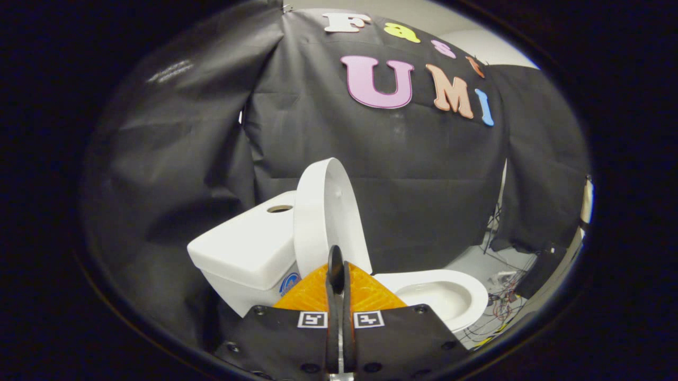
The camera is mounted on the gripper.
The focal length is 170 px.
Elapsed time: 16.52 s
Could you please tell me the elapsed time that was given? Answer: 16.52 s
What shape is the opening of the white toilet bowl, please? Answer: Oval
Does the spot at (261, 166) appear closer to the camera than the spot at (420, 219) in this picture? Return a boolean. Answer: true
The spot at (425, 242) vs the spot at (415, 101): is the first one nearer the camera? Return a boolean. Answer: false
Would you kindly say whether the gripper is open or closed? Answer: The gripper appears to be closed.
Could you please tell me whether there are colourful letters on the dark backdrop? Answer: Yes, there are colourful letters on the dark backdrop.
Guess how far the spot at (312, 150) is from the lens. Measure in inches. Roughly is fine. Answer: 23
For the spot at (486, 163) and the open bowl at (442, 293), how much farther from the camera is the first, in inches? Roughly is fine. Answer: 13
